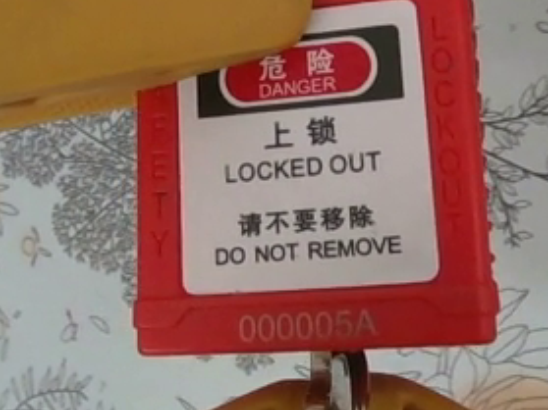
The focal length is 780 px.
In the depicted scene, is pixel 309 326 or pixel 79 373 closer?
pixel 309 326

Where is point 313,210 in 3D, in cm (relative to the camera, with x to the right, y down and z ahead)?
(0.4, 0.1, 8.2)

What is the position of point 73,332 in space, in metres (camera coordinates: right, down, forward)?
(-0.056, 0.036, 0.228)

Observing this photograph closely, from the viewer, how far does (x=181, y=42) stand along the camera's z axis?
2.96 inches

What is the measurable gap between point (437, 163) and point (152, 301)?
34 millimetres

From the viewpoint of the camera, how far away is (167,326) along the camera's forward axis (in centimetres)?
8.5

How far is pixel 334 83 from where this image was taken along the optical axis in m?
0.083

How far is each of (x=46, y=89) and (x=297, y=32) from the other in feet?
0.088

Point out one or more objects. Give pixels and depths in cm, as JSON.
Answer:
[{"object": "padlock", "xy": [313, 144], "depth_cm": 8.3}, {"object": "key", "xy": [330, 395], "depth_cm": 8.5}]

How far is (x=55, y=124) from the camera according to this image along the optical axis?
0.756ft

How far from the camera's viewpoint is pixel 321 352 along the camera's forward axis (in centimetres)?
8.4

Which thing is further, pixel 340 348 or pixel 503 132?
pixel 503 132

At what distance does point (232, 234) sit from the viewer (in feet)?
0.276

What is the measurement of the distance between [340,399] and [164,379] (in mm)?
132

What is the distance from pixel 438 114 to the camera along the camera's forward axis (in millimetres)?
81

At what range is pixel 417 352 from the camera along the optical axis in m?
0.171

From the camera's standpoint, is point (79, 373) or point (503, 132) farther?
point (79, 373)
